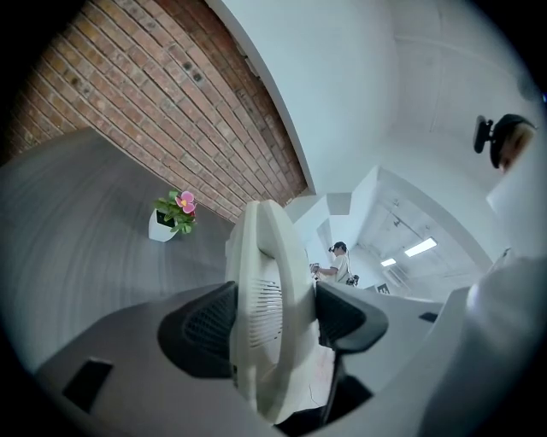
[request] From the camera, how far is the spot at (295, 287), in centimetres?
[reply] 7.8cm
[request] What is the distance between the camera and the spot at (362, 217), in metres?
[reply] 2.632m
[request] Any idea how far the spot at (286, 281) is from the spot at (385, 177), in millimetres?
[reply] 1569mm
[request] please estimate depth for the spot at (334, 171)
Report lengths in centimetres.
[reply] 100.5cm
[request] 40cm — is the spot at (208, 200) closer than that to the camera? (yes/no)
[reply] No
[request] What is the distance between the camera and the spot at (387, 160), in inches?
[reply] 39.0in
